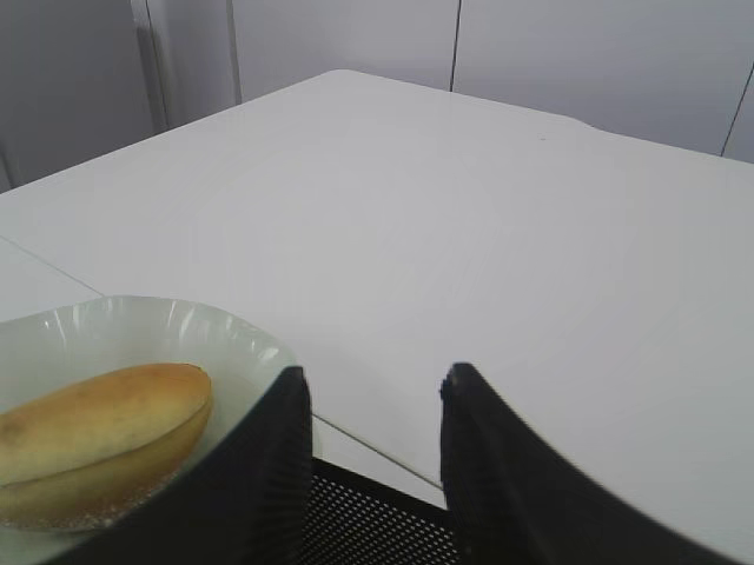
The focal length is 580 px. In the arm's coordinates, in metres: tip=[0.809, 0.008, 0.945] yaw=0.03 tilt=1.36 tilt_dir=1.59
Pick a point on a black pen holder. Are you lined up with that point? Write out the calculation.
Black pen holder: at (377, 523)
Where the gripper would land, going straight down: below the picture
Error right in the picture ≈ 0.007 m
Error up in the picture ≈ 0.024 m
Picture right, in the arm's axes = (cos(yaw), sin(yaw)) = (cos(0.03), sin(0.03)) = (1.000, 0.030)
Picture up, in the arm's axes = (-sin(yaw), cos(yaw)) = (-0.030, 1.000)
Move = error right × picture right + error up × picture up = 0.007 × (1.000, 0.030) + 0.024 × (-0.030, 1.000) = (0.006, 0.024) m
Goal = tip + move = (0.809, 0.008) + (0.006, 0.024) = (0.815, 0.032) m
Length of the move = √(0.006² + 0.024²) = 0.025 m
Lined up (within 0.02 m)? 0.025 ≥ 0.02, so no
